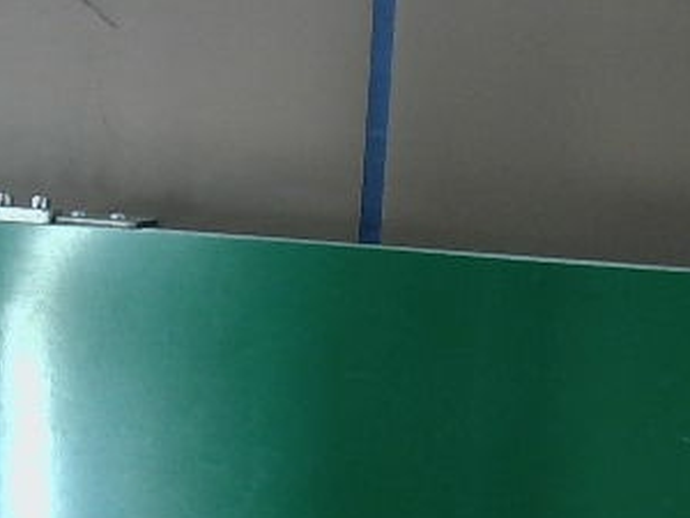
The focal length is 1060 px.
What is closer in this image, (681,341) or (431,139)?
(681,341)

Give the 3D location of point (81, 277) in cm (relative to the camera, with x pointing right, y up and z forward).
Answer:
(-10.6, -0.7, 42.3)

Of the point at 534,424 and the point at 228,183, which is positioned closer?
the point at 534,424

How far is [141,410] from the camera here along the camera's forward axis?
427 millimetres

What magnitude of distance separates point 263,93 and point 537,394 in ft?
0.601

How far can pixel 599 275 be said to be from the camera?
1.426 feet

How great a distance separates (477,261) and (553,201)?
86 millimetres

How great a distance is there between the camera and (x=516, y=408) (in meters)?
0.435

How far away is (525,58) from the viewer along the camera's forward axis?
0.497 metres

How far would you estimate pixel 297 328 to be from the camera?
1.408 ft

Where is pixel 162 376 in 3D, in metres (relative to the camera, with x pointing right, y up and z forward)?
(-0.074, -0.048, 0.427)

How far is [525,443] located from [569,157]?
0.140 m

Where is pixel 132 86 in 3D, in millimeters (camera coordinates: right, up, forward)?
(-97, 78, 489)

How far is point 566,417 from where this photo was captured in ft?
1.431

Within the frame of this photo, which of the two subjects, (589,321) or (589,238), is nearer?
(589,321)

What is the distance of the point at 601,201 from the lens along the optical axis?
19.77 inches

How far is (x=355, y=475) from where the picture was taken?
432mm

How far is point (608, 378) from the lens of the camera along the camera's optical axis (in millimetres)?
437

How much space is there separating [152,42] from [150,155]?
50mm

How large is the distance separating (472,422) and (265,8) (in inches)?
8.17

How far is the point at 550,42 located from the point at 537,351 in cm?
14.9
